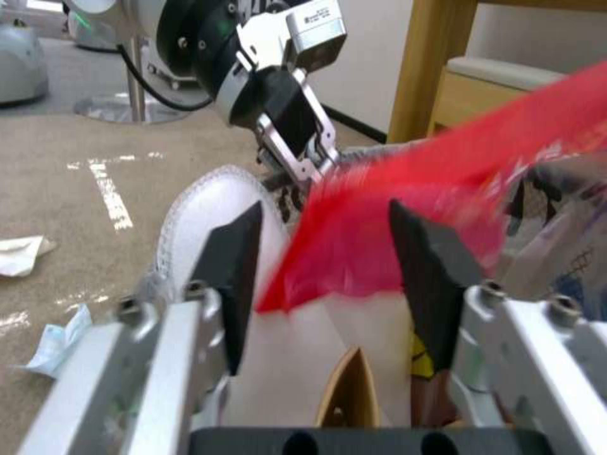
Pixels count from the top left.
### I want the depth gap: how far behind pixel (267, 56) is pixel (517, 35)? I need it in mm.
989

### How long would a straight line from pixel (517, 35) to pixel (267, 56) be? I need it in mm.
1409

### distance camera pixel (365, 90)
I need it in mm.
1833

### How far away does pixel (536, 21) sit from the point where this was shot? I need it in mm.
1165

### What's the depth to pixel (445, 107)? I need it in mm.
965

